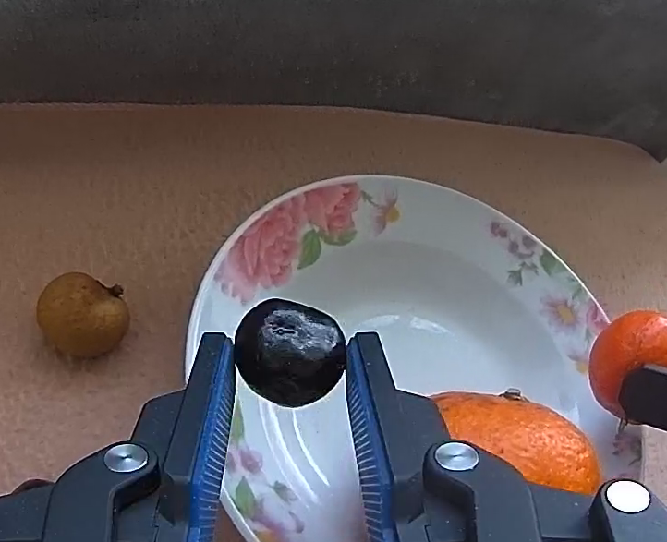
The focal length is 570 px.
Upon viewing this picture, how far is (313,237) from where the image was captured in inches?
8.35

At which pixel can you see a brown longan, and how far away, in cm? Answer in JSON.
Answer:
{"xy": [82, 316], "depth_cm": 15.9}

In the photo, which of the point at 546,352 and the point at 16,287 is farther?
the point at 546,352

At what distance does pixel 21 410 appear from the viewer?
0.155 meters

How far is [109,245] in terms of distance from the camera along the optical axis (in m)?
0.201

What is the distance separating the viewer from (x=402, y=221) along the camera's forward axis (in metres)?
0.233

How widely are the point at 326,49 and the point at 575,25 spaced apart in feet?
0.498

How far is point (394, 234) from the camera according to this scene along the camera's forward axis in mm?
232

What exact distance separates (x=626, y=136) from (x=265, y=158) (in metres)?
0.302

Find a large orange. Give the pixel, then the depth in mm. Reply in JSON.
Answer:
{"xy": [524, 445], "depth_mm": 133}

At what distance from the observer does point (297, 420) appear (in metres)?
0.180

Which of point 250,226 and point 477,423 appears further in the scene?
point 250,226

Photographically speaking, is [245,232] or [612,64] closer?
[245,232]

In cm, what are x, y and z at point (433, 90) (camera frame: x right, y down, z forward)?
(5.5, -9.6, 29.1)

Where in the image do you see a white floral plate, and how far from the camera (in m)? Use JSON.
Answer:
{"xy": [487, 237], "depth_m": 0.242}

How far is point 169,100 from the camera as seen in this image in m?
0.229

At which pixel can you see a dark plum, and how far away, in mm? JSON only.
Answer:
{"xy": [290, 353], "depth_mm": 115}

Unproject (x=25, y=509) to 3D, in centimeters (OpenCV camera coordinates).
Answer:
(-4.4, 3.7, 7.0)

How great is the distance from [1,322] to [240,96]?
0.142 meters

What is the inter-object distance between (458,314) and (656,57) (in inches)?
9.64

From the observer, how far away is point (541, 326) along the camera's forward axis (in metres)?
0.233
